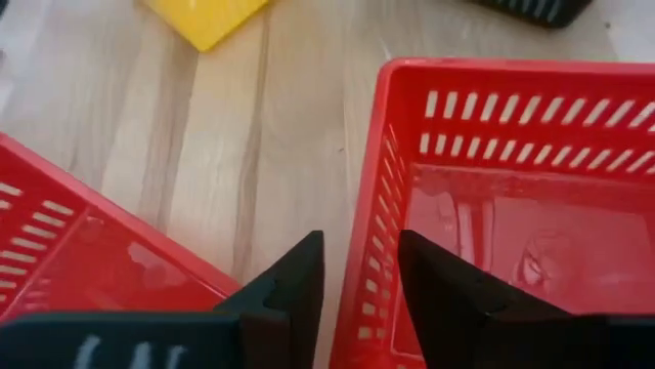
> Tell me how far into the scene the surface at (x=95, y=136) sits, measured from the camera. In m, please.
about 0.204 m
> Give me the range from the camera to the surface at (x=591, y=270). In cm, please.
about 13.1 cm
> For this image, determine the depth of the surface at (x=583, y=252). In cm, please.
about 13.4 cm
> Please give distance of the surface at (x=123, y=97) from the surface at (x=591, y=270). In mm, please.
about 266 mm
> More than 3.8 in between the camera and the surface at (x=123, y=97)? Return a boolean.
true
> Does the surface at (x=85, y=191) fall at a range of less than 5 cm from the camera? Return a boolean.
false
